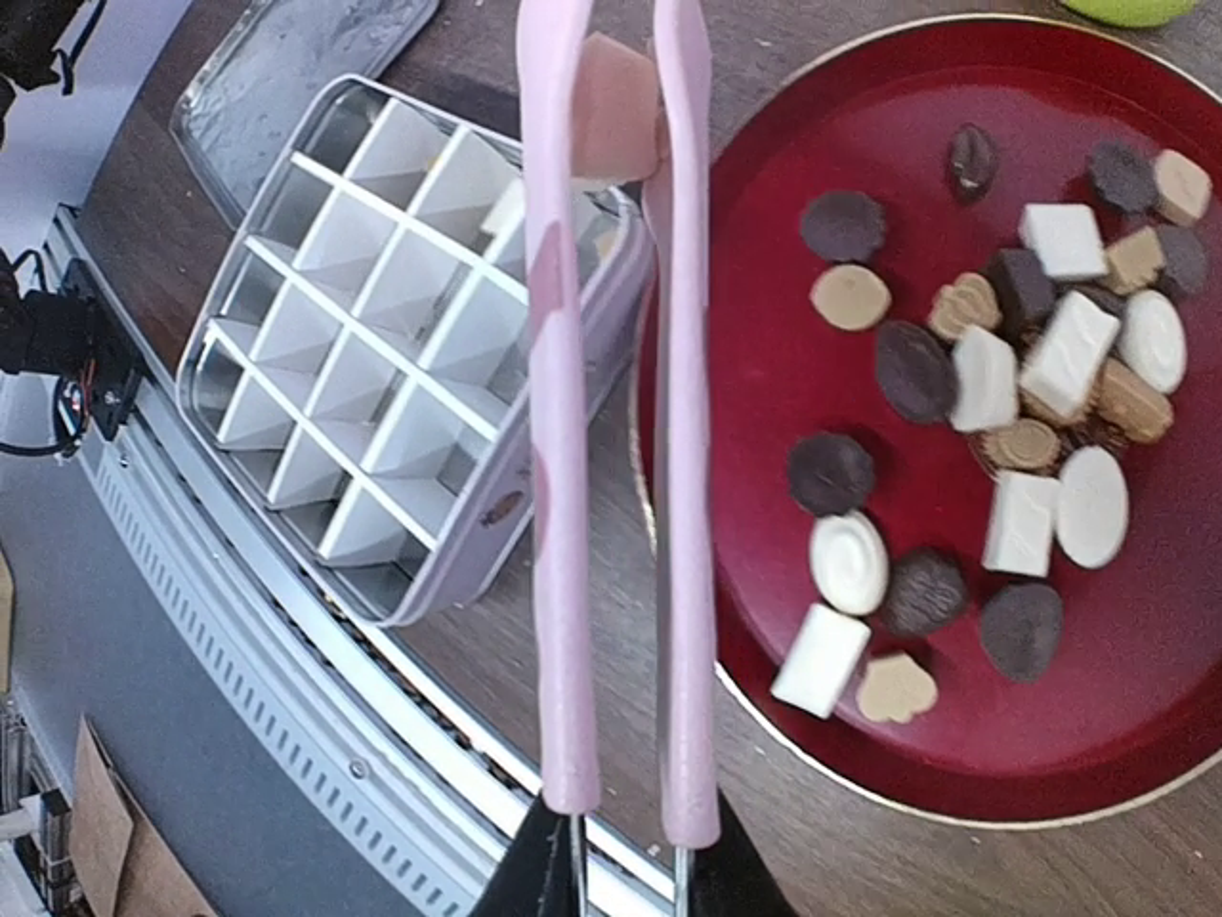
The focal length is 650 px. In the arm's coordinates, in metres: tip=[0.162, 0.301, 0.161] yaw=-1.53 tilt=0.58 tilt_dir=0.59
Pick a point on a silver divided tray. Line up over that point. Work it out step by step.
Silver divided tray: at (354, 367)
Going straight down, the gripper lands at: (761, 627)
Offset right in the image ~ -0.154 m
Offset up in the image ~ 0.104 m
Image right, in the arm's axes = (cos(yaw), sin(yaw)) = (cos(-1.53), sin(-1.53)) = (0.041, -0.999)
Image up, in the arm's axes = (-sin(yaw), cos(yaw)) = (0.999, 0.041)
Move = offset right * image right + offset up * image up = -0.154 * (0.041, -0.999) + 0.104 * (0.999, 0.041) = (0.098, 0.158) m
Goal = tip + move = (0.162, 0.301) + (0.098, 0.158) = (0.260, 0.459) m
Length of the move = sqrt(0.098**2 + 0.158**2) = 0.186 m
Lined up already (within 0.02 m)? 0.186 >= 0.02, so no
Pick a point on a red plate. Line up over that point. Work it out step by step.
Red plate: at (1121, 717)
Going straight down, the gripper lands at: (761, 627)
Offset right in the image ~ 0.147 m
Offset up in the image ~ -0.043 m
Image right, in the arm's axes = (cos(yaw), sin(yaw)) = (cos(-1.53), sin(-1.53)) = (0.041, -0.999)
Image up, in the arm's axes = (-sin(yaw), cos(yaw)) = (0.999, 0.041)
Move = offset right * image right + offset up * image up = 0.147 * (0.041, -0.999) + (-0.043) * (0.999, 0.041) = (-0.037, -0.149) m
Goal = tip + move = (0.162, 0.301) + (-0.037, -0.149) = (0.125, 0.152) m
Length of the move = sqrt((-0.037)**2 + (-0.149)**2) = 0.154 m
Lined up already (within 0.02 m)? 0.154 >= 0.02, so no
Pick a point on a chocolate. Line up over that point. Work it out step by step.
Chocolate: at (913, 371)
Going straight down, the gripper lands at: (761, 627)
Offset right in the image ~ 0.058 m
Offset up in the image ~ 0.088 m
Image right, in the arm's axes = (cos(yaw), sin(yaw)) = (cos(-1.53), sin(-1.53)) = (0.041, -0.999)
Image up, in the arm's axes = (-sin(yaw), cos(yaw)) = (0.999, 0.041)
Move = offset right * image right + offset up * image up = 0.058 * (0.041, -0.999) + 0.088 * (0.999, 0.041) = (0.090, -0.054) m
Goal = tip + move = (0.162, 0.301) + (0.090, -0.054) = (0.252, 0.247) m
Length of the move = sqrt(0.090**2 + (-0.054)**2) = 0.105 m
Lined up already (within 0.02 m)? 0.105 >= 0.02, so no
